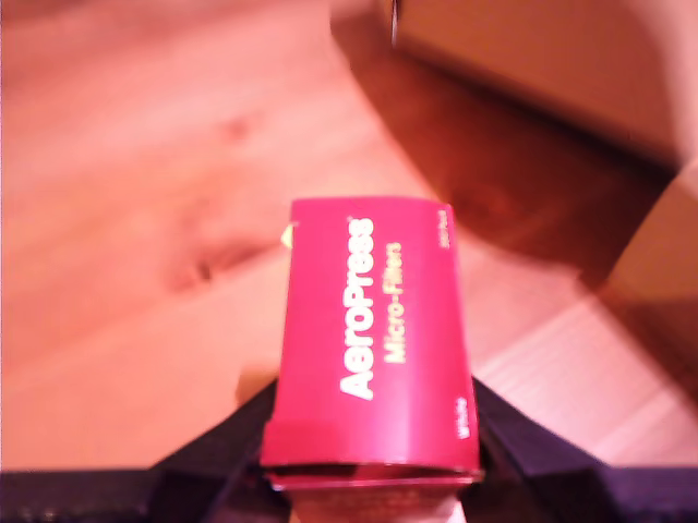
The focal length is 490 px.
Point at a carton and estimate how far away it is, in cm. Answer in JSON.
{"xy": [372, 429], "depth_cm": 7.5}
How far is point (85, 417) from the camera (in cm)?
19.0
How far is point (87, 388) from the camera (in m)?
0.20
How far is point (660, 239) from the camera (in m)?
0.19
